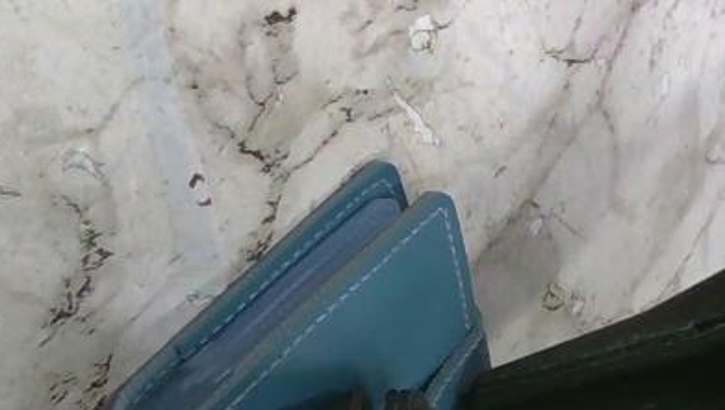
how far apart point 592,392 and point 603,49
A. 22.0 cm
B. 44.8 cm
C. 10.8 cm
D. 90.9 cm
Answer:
C
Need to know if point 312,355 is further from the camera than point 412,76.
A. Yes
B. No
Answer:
B
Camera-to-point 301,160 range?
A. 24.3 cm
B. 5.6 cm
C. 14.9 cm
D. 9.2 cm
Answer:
C
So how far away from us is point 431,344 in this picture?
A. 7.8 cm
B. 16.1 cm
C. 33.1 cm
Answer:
B
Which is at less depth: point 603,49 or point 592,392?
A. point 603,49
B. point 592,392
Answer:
B
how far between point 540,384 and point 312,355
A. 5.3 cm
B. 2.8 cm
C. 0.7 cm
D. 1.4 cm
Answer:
A
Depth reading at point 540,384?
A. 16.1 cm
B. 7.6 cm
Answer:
A
